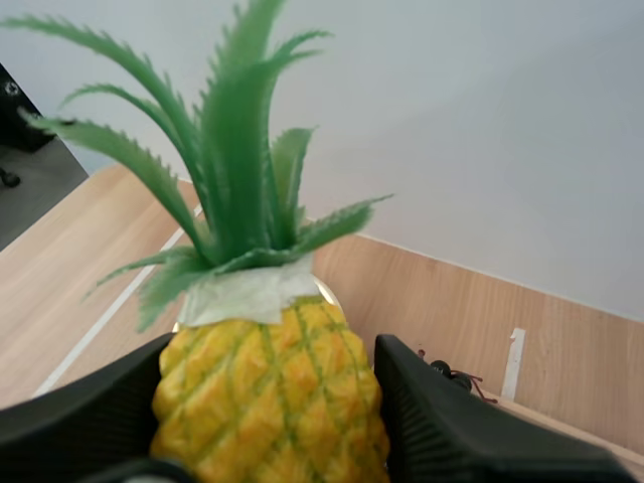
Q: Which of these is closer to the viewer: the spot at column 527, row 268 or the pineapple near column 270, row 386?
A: The pineapple near column 270, row 386 is nearer.
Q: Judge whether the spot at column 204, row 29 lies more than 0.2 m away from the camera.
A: yes
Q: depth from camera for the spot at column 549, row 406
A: Around 0.375 m.
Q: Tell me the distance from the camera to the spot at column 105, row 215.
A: Approximately 0.582 m.
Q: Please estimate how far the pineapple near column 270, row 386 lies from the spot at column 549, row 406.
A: Around 0.391 m, point to point.
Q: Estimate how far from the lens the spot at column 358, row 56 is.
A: I'd say 0.330 m.
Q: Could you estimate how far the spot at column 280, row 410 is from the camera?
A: Estimated at 0.082 m.
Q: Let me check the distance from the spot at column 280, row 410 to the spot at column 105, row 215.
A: I'd say 0.598 m.
